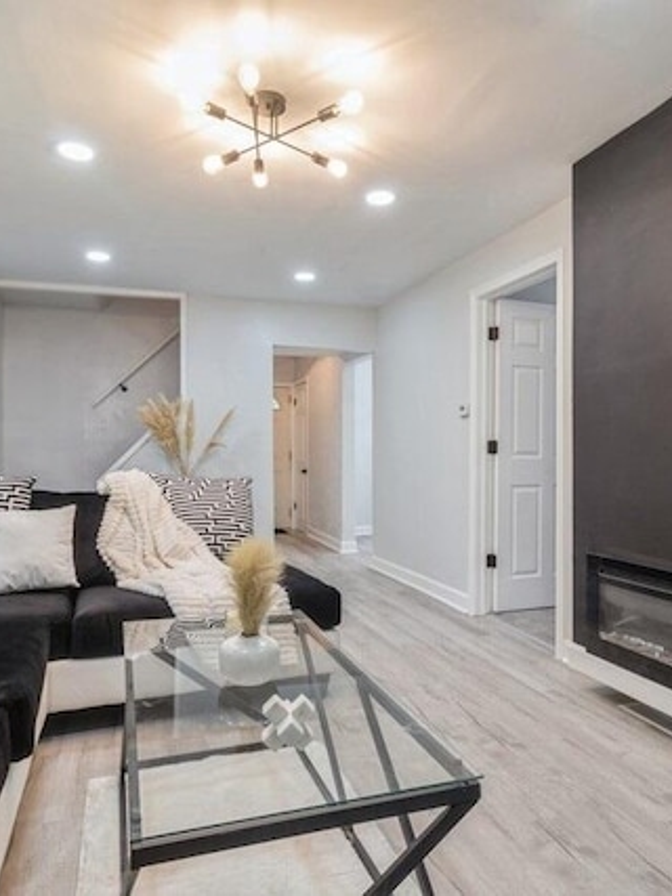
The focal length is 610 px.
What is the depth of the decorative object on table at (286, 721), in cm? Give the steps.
Endpoints: (262, 716), (317, 716)
Real size ≈ 14.6 cm
Size in the image = 317 − 262 = 55 px
Distance = focal length × real size / size in the image = 610 × 14.6 / 55 = 161.9 cm
